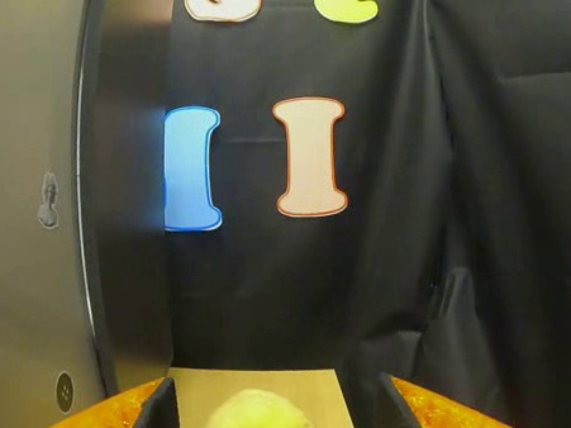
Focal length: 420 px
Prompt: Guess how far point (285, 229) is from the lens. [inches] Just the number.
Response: 35.6

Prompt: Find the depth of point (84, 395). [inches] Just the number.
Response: 12.6

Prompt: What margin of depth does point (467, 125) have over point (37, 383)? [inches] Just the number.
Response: 20.5

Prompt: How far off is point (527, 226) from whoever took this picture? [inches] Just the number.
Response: 24.5

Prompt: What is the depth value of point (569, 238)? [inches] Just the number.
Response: 20.4

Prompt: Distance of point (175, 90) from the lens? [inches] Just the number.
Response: 32.8

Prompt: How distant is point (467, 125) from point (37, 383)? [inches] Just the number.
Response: 33.6

